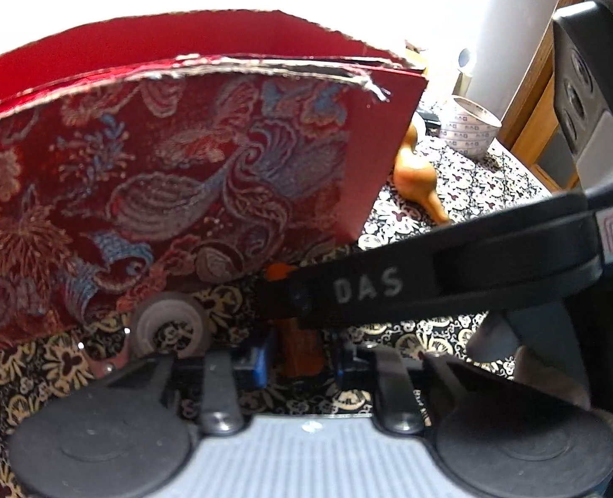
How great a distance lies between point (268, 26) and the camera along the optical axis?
9.34 inches

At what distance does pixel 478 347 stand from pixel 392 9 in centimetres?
83.7

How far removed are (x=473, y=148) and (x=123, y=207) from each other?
16.31 inches

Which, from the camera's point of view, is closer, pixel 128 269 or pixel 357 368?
pixel 357 368

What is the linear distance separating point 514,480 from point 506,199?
14.87 inches

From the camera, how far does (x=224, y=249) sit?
163mm

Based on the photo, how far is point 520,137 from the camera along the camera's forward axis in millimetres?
1251

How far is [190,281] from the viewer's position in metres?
0.168

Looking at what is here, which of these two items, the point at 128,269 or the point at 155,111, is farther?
the point at 128,269

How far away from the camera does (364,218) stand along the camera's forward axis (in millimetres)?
213

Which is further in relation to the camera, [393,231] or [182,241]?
[393,231]

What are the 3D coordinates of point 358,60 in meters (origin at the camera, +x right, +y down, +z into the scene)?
(0.024, -0.088, 0.125)

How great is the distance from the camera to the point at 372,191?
0.633 ft

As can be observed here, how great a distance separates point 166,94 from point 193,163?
3.3 cm

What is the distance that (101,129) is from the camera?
0.081 meters

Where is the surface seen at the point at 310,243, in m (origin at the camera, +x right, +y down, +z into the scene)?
(0.003, -0.004, 0.201)

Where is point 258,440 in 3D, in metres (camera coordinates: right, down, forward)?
(-0.010, 0.038, 0.054)

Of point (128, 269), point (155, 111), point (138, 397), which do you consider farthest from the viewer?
point (128, 269)

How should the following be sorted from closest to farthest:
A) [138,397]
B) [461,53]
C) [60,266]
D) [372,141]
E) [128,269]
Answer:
1. [138,397]
2. [60,266]
3. [128,269]
4. [372,141]
5. [461,53]

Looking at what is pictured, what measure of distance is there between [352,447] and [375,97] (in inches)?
4.63

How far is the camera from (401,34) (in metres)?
0.674

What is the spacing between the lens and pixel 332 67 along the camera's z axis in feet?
0.349

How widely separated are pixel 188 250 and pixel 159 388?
0.296 feet
